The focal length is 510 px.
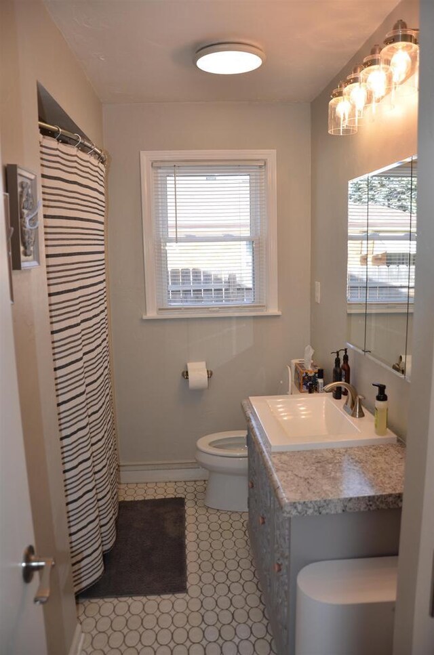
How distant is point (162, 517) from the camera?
3.06 meters

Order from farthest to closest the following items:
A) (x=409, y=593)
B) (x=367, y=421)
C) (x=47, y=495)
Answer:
1. (x=367, y=421)
2. (x=47, y=495)
3. (x=409, y=593)

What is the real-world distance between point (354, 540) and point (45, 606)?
106cm

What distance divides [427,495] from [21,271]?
1.29 metres

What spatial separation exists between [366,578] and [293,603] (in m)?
0.28

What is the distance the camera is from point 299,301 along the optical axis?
3.39 m

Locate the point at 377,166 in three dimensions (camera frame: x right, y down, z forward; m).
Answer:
(0.68, -0.68, 2.19)

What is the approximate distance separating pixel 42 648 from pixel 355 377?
1.79 metres

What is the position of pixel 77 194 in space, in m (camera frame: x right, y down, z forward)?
(-0.62, -0.59, 2.28)

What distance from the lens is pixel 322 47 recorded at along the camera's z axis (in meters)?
2.31

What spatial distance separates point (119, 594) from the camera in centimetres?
241

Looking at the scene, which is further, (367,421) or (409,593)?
(367,421)

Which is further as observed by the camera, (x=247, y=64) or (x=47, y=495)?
(x=247, y=64)

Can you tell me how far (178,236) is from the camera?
129 inches

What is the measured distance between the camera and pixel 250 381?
3461mm

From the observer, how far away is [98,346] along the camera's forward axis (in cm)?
263

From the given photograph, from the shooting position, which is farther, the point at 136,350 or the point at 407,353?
the point at 136,350

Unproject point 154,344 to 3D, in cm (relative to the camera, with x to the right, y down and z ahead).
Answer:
(-41, 11, 338)

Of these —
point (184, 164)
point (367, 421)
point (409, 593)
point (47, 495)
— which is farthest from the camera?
point (184, 164)

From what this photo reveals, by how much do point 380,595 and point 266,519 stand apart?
61 cm

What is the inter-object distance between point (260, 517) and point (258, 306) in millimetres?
1519

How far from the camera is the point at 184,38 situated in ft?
7.11

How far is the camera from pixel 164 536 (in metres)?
2.85
